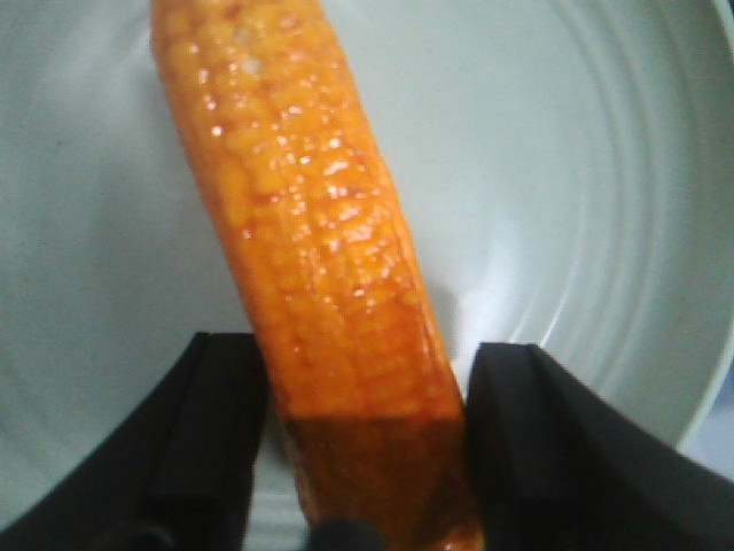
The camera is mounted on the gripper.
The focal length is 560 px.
Q: How far away does the surface at (x=599, y=68) sit from the point where this was shot, in cm? Leave out the unit.
A: 14.0
Q: Tell me how much more distant the surface at (x=51, y=109) is than the surface at (x=412, y=380). Give it in cm. Leave out the unit.
A: 2.4
Q: What's the depth to the surface at (x=171, y=320), in cm? Leave out the unit.
A: 13.3
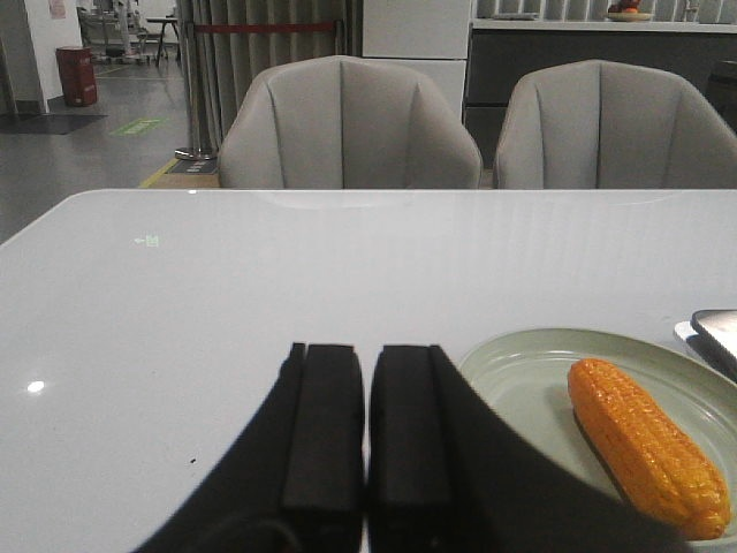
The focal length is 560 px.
Q: How far away does the surface at (x=598, y=324) sit from the point where this was shot, in cm? Leave out the unit.
A: 51.0
Q: Tell me how much more distant the surface at (x=321, y=217) is than the surface at (x=720, y=293). Give it in cm. Leave out the unit.
A: 19.9
Q: What's the depth to the surface at (x=616, y=249), in cm? Leave out the unit.
A: 67.1
